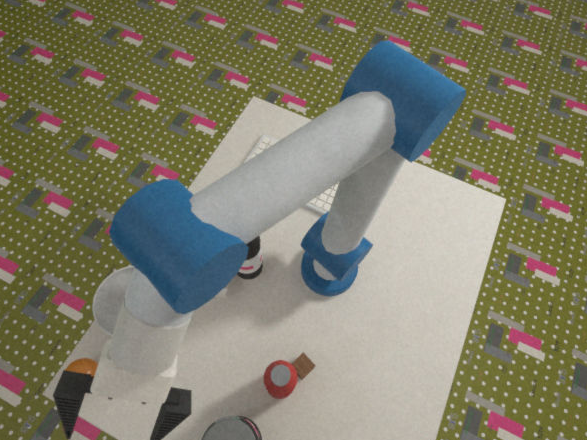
Q: How far would I have to move to get from the bottle @ (280, 379) to the cube @ (303, 366) in a straight line?
A: 14.1 centimetres
Q: What's the range from the camera to the point at (70, 334)?
A: 157.9 centimetres
Q: When you look at this picture and think about how far things are from the camera, which would you say is nearer, the bottle @ (280, 379) or the cube @ (303, 366)?
A: The bottle
Q: From this vantage point, how far off is the point at (365, 140)?
A: 39.5 centimetres
